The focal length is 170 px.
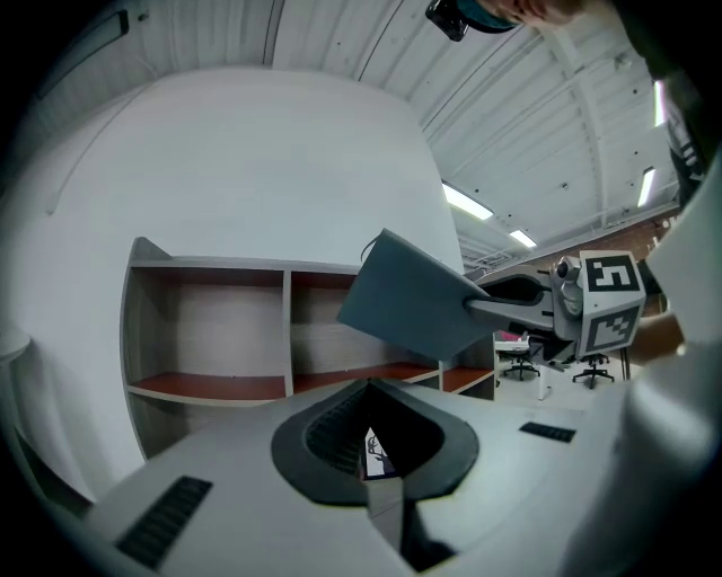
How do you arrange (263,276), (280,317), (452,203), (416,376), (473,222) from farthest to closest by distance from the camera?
1. (473,222)
2. (452,203)
3. (280,317)
4. (416,376)
5. (263,276)

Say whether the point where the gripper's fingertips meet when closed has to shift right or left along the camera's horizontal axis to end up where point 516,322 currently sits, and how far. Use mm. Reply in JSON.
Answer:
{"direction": "right", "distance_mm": 147}

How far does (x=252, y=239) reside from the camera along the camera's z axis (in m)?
0.365

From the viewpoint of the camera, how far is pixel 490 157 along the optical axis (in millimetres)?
1385

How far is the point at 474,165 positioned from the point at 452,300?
2.376 metres

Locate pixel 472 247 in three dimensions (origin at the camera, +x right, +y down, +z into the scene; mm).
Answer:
(2471, -1022, 3461)

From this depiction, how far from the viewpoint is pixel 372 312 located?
21.0cm

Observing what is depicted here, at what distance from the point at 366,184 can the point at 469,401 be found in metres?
0.634

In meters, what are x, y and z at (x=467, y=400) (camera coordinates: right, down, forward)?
(0.052, 0.055, 0.069)

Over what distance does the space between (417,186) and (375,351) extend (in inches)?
26.59

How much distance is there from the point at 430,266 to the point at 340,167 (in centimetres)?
55.1

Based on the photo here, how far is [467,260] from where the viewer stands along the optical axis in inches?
161.12

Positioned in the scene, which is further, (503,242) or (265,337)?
(503,242)

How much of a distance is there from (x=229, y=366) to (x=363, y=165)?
746mm

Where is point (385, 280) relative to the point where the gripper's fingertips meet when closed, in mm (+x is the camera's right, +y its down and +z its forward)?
(14, -66, 68)

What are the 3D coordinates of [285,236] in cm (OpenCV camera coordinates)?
(-19.8, -14.2, 39.9)

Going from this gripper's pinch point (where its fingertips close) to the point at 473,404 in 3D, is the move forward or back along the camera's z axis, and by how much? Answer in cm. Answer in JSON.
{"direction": "back", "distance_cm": 4.5}

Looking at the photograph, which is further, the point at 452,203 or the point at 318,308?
the point at 452,203

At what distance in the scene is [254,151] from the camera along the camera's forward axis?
0.400m

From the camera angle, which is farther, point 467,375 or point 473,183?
point 473,183

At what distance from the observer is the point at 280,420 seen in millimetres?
57

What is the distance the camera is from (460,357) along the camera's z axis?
540mm

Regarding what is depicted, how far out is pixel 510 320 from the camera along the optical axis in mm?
143

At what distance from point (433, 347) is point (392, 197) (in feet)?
1.750

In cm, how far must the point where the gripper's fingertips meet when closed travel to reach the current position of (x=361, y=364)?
33.0

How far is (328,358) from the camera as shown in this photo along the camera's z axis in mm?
385

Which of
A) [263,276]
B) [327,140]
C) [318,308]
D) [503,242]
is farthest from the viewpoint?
[503,242]
